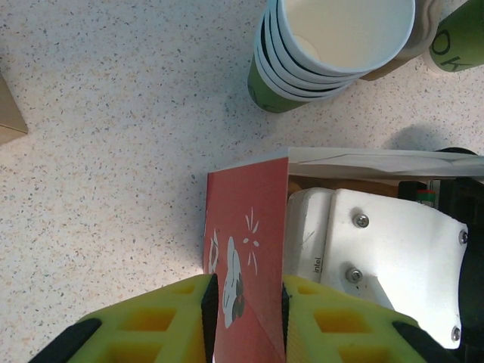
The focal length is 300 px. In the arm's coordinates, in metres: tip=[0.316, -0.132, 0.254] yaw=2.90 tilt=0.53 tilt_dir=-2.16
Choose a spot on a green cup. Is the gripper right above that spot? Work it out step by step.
Green cup: at (456, 51)
Going straight down, the gripper lands at: (228, 258)
Offset right in the picture ≈ 0.277 m
Offset up in the picture ≈ 0.186 m
Picture right, in the arm's axes = (cos(yaw), sin(yaw)) = (cos(2.90), sin(2.90)) = (-0.971, 0.239)
Picture up, in the arm's axes = (-sin(yaw), cos(yaw)) = (-0.239, -0.971)
Move = offset right × picture right + offset up × picture up = 0.277 × (-0.971, 0.239) + 0.186 × (-0.239, -0.971) = (-0.313, -0.114) m
Goal = tip + move = (0.316, -0.132) + (-0.313, -0.114) = (0.003, -0.246) m
Length of the move = √((-0.313)² + (-0.114)²) = 0.333 m
Lined up (within 0.02 m)? 0.333 ≥ 0.02, so no
